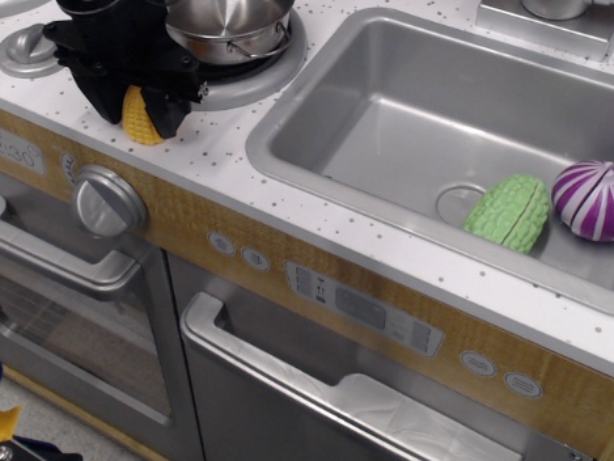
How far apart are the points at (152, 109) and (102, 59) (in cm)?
4.0
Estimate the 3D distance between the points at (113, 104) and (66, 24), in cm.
5.8
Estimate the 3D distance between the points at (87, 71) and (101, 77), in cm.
1.3
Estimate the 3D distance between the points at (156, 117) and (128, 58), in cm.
4.3
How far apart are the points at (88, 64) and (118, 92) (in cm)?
3.4
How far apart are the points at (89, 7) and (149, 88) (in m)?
0.062
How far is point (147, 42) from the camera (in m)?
0.450
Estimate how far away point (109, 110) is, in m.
0.495
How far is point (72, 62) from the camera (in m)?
0.468
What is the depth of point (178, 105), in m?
0.487
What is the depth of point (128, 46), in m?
0.437
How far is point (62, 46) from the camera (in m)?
0.475
